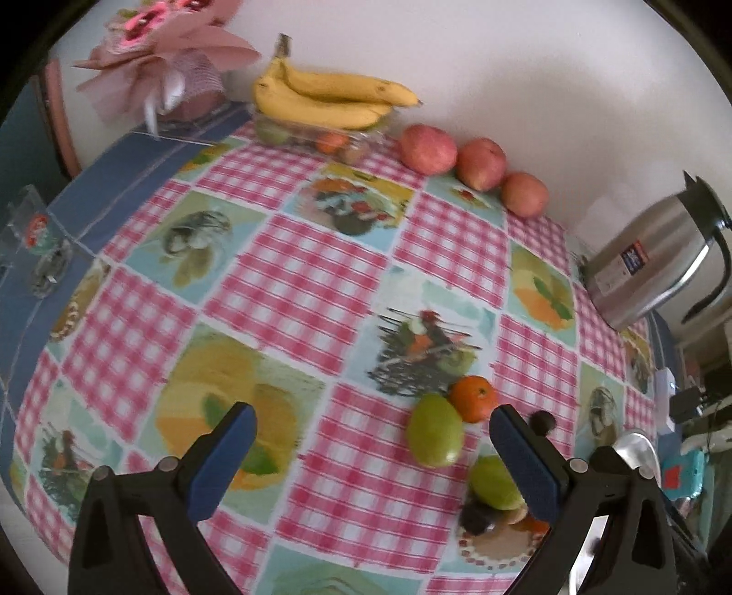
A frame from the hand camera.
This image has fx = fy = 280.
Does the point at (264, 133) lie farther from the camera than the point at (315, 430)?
Yes

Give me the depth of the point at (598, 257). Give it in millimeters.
315 millimetres or so.

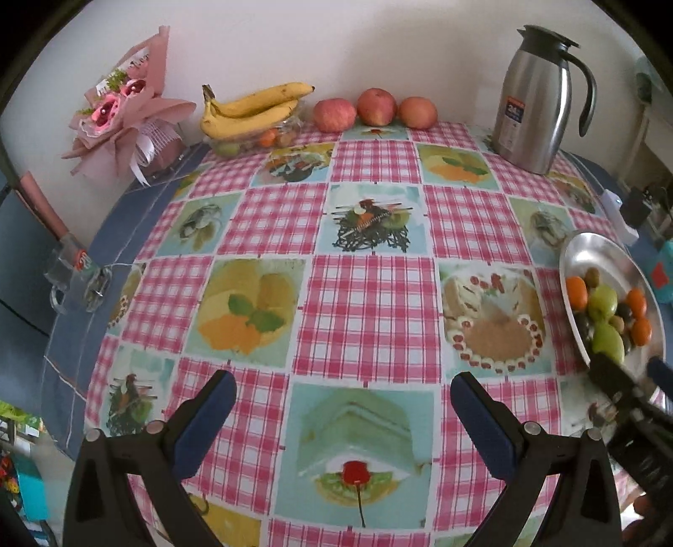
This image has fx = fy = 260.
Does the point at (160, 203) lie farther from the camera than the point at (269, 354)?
Yes

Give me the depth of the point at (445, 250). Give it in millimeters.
253 millimetres or so.

